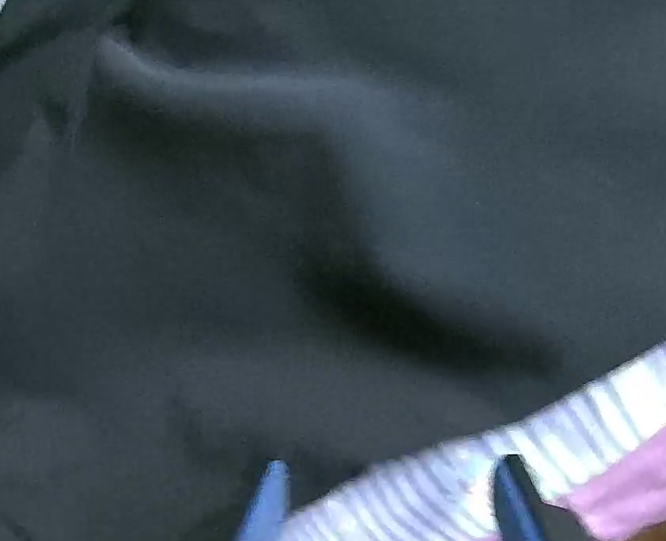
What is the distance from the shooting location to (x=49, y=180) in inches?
7.71

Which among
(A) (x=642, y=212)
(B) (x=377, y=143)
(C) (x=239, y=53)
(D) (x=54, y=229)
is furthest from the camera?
(D) (x=54, y=229)

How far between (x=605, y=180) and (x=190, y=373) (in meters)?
0.140

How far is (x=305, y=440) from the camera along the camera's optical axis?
14.0cm

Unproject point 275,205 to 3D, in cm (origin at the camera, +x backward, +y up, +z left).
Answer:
(-13.7, 1.9, 1.6)

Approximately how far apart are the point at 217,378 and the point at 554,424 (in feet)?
0.344

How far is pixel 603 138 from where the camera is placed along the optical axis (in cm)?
9.9

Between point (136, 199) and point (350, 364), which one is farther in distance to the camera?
point (136, 199)

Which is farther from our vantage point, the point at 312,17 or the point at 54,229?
the point at 54,229

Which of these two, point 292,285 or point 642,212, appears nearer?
point 642,212

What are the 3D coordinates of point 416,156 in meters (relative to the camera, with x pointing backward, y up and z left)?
(-0.120, 0.029, -0.020)

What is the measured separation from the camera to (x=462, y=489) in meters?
0.125

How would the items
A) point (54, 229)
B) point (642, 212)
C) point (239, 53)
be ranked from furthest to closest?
point (54, 229) > point (239, 53) > point (642, 212)

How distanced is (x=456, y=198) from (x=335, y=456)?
0.080 metres

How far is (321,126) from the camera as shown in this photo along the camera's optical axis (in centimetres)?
13.3

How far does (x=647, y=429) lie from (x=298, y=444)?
0.102 m

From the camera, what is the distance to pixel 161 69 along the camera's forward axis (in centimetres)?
16.5

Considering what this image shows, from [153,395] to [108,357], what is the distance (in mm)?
28

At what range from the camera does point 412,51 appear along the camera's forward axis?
0.122m

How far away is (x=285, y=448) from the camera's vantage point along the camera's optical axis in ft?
0.471

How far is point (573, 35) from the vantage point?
10.2 cm

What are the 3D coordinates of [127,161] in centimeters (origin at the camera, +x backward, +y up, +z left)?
(-17.0, 4.2, 7.8)

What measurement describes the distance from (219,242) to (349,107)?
57 millimetres
